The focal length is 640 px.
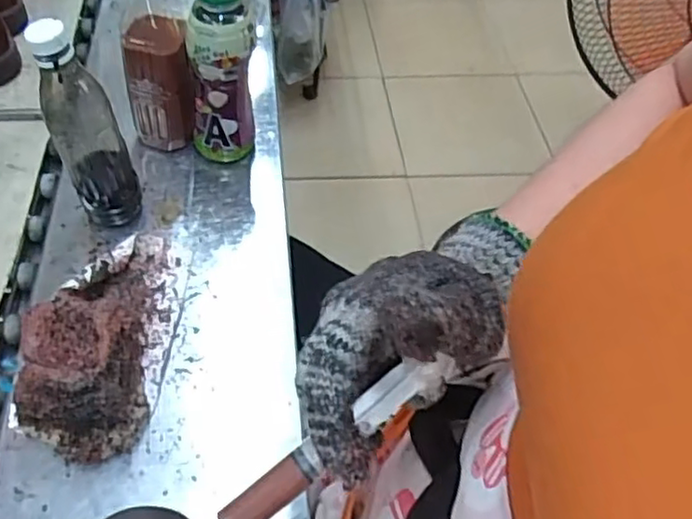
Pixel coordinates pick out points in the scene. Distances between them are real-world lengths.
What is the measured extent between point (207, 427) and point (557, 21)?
6.030 feet

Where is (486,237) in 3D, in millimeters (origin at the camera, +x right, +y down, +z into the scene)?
(75, -14, 368)

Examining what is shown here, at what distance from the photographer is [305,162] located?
178.5 centimetres

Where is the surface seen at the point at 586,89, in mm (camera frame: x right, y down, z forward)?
(673, -493, 1905)

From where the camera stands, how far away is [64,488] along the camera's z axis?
1.489ft

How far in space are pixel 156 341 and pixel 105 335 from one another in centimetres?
8.8

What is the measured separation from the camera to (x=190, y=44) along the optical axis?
534mm

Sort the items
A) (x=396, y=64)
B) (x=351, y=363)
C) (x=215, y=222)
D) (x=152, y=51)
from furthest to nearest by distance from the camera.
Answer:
1. (x=396, y=64)
2. (x=215, y=222)
3. (x=152, y=51)
4. (x=351, y=363)

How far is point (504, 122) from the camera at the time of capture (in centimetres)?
190.8

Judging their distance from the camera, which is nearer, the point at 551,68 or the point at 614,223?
the point at 614,223

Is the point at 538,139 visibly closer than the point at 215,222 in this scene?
No

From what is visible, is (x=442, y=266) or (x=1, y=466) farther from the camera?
(x=1, y=466)

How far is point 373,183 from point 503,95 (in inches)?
22.49

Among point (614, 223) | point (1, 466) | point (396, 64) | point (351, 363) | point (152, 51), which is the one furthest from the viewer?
point (396, 64)

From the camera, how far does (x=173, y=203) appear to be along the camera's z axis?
2.007 ft

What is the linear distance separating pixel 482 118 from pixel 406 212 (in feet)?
1.663

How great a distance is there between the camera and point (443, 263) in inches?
13.05

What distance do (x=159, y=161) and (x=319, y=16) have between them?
1012 mm

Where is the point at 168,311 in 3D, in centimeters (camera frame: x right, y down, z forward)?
(-15.2, 4.4, 53.7)

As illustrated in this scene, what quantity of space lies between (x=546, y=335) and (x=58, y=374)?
0.312 metres

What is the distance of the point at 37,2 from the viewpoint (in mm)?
829

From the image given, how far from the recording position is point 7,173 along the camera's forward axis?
0.641 m

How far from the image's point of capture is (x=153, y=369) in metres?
0.501
